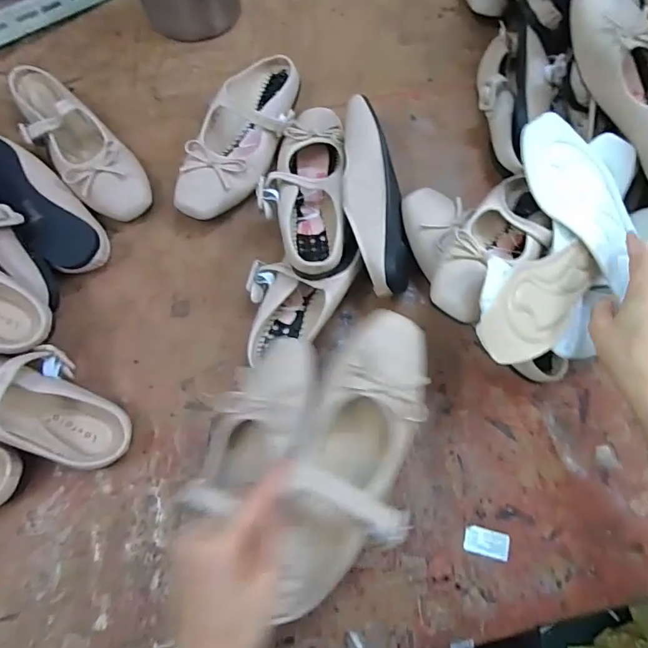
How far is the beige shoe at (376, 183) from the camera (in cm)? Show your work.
Edge pixels: (355, 95), (386, 296)
Real size across the view: about 22.9 cm
Size in pixels = sqrt((386 - 355)^2 + (296 - 95)^2) = 203 px
Focal length: about 450 px
Distance from the camera = focal length * real size / size in pixels = 450 * 22.9 / 203 = 50.8 cm
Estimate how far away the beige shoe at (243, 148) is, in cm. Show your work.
Edge pixels: (287, 57), (191, 218)
Real size across the view: about 22.9 cm
Size in pixels = sqrt((287 - 191)^2 + (218 - 57)^2) = 187 px
Distance from the camera = focal length * real size / size in pixels = 450 * 22.9 / 187 = 55.1 cm
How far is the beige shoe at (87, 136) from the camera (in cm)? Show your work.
Edge pixels: (8, 72), (146, 212)
Real size across the view: about 23.1 cm
Size in pixels = sqrt((146 - 8)^2 + (212 - 72)^2) = 197 px
Distance from the camera = focal length * real size / size in pixels = 450 * 23.1 / 197 = 52.8 cm
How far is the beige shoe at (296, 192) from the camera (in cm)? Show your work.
Edge pixels: (313, 107), (315, 277)
Real size across the view: about 19.3 cm
Size in pixels = sqrt((315 - 313)^2 + (277 - 107)^2) = 170 px
Distance from the camera = focal length * real size / size in pixels = 450 * 19.3 / 170 = 51.1 cm
